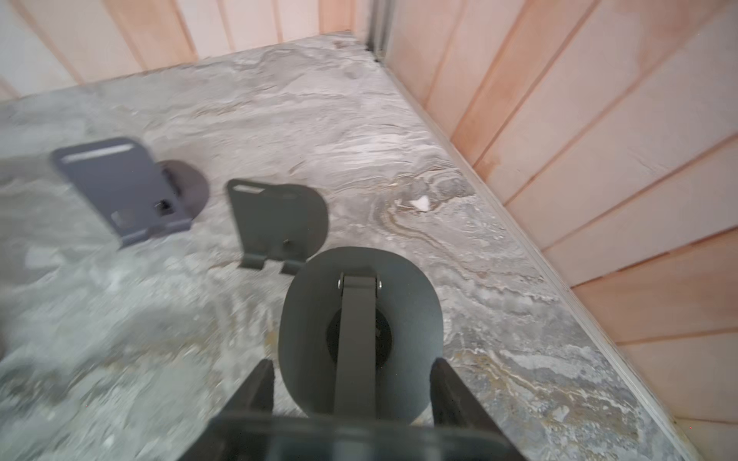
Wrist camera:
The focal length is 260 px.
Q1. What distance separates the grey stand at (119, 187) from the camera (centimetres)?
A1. The depth is 19.9 cm.

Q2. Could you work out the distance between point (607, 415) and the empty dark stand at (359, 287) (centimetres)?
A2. Looks like 25.6 cm.

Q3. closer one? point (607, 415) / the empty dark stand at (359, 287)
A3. Looks like the empty dark stand at (359, 287).

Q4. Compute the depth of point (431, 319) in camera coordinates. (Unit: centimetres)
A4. 13.4 cm.

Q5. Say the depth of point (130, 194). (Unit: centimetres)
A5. Maybe 20.6 cm.

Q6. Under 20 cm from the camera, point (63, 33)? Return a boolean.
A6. false

